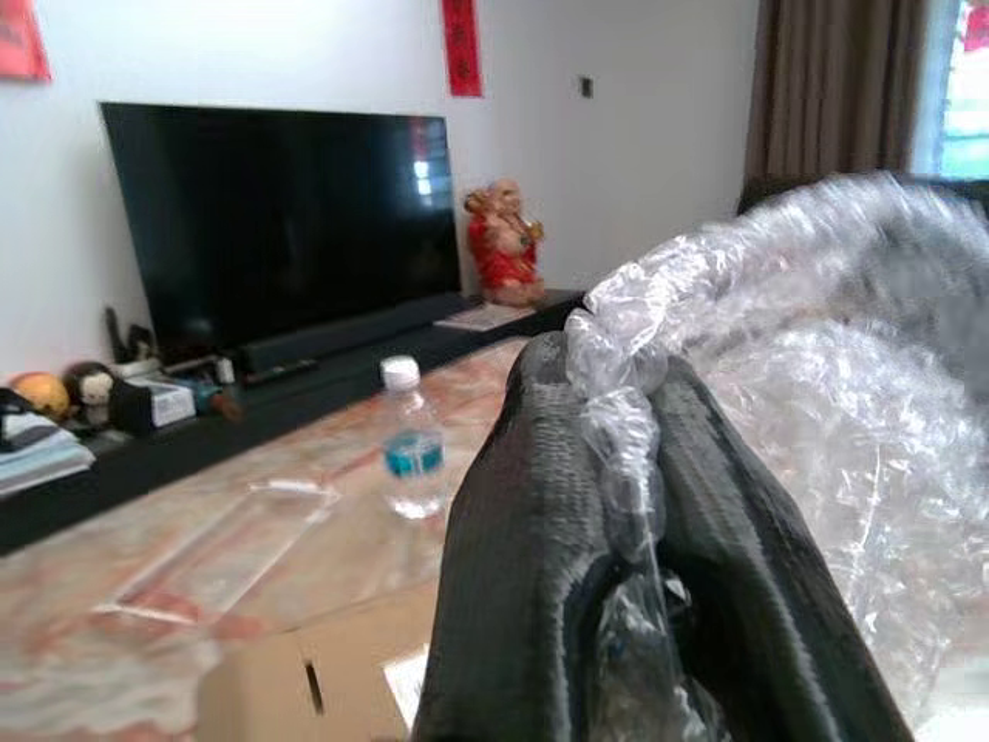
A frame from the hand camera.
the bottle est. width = 4.6 cm
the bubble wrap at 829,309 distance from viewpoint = 11.6 cm
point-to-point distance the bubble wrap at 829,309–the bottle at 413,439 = 42.8 cm
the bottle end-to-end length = 13.8 cm
